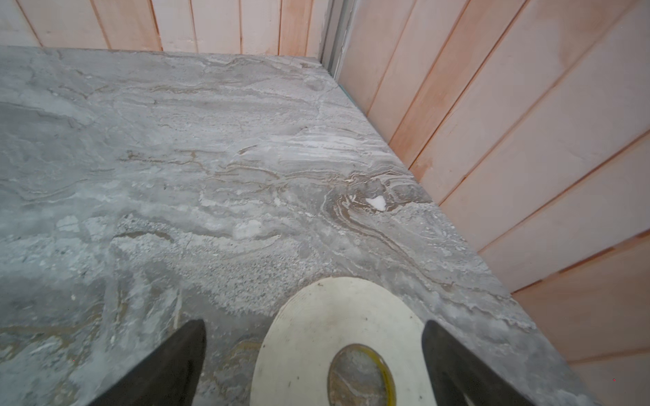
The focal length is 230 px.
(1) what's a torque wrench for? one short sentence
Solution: It tightens a bolt or nut to a set torque.
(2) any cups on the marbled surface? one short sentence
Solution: No, there are no cups on it.
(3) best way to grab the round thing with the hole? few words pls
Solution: Pinch it by the outer rim.
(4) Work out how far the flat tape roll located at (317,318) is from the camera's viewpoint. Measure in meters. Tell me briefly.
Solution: About 0.153 meters.
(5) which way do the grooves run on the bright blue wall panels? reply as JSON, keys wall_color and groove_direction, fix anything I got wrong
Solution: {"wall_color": "pale pinkish-orange, not bright blue", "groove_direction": "roughly vertical on the back wall, slanted in view on the right wall"}
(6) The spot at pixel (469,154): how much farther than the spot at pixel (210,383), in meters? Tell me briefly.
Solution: Estimated 0.161 meters.
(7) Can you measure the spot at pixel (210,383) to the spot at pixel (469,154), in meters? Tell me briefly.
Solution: 0.325 meters
